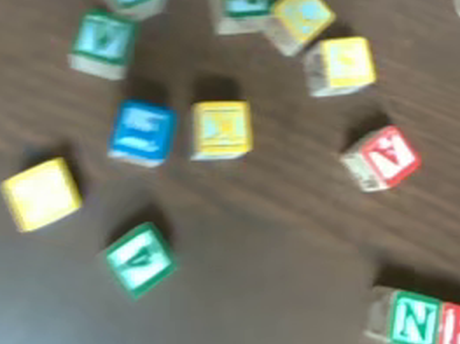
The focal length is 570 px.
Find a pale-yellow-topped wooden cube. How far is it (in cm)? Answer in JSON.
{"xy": [301, 18], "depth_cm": 35.6}
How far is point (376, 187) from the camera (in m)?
0.353
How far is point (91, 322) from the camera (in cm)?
32.6
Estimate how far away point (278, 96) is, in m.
0.374
